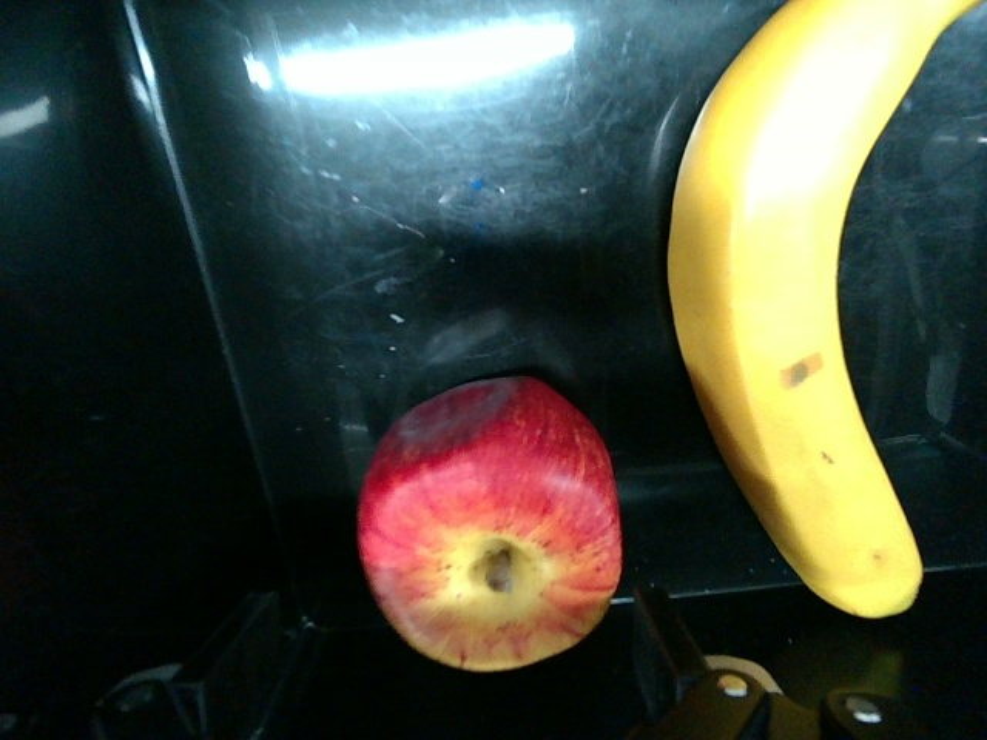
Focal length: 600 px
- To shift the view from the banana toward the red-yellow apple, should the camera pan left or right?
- Left
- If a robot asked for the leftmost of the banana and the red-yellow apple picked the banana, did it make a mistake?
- Yes
